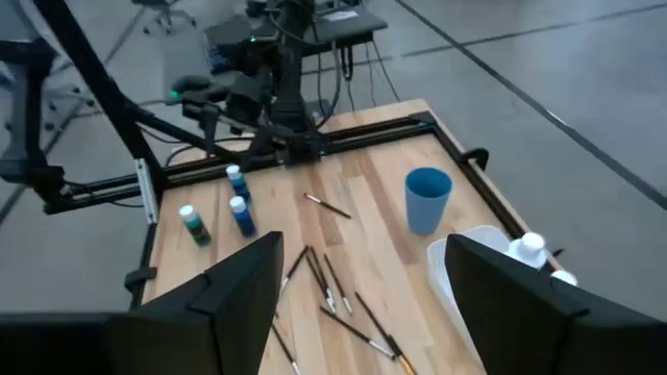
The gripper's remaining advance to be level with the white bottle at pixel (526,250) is 311 millimetres.
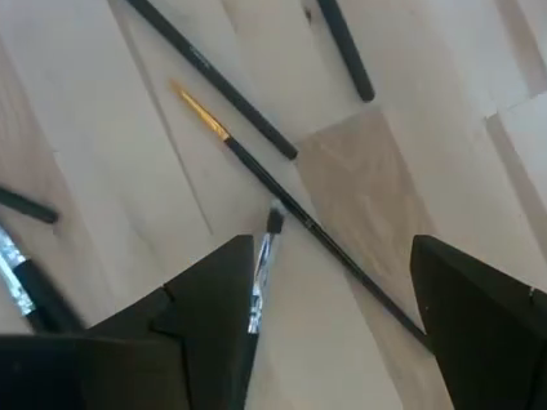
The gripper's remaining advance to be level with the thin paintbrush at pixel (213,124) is 75 millimetres.
